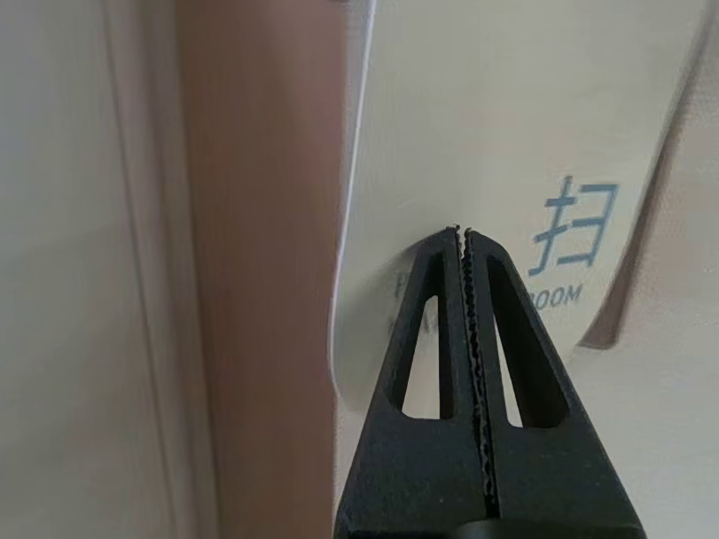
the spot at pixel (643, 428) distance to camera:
19.5 centimetres
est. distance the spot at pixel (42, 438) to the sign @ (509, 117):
52.8 centimetres
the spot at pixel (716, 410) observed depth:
18.1 centimetres
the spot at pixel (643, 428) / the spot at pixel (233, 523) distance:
72.4 centimetres
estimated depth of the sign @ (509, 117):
13.2 centimetres
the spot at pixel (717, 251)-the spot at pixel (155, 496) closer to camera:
The spot at pixel (717, 251)
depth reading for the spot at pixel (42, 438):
51.7 centimetres
